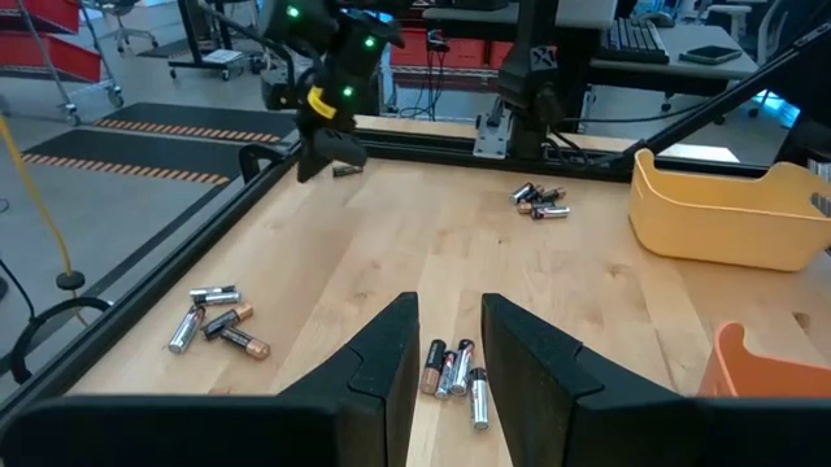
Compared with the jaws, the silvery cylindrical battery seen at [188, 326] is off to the left.
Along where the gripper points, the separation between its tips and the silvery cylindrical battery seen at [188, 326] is 0.24 m.
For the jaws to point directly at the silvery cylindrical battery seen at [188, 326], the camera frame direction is down.
